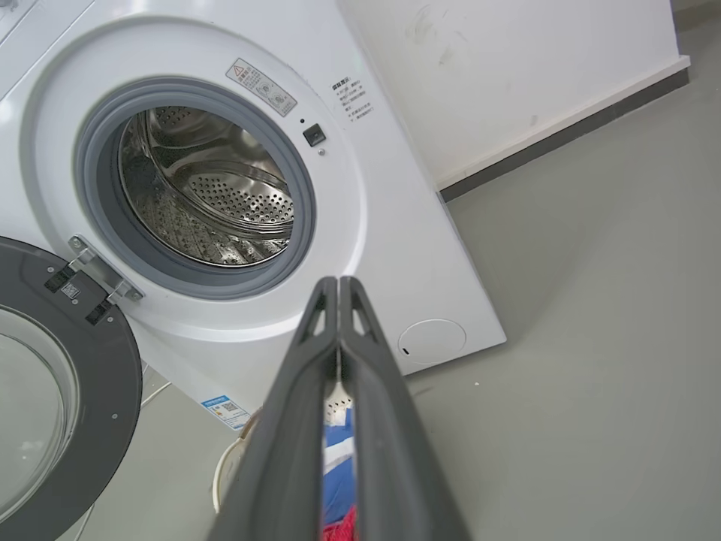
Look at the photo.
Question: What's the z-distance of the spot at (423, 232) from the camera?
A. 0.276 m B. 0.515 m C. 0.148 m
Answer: B

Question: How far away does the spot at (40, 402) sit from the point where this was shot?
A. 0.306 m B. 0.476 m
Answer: B

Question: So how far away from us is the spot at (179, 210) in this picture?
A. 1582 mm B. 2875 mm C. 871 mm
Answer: C

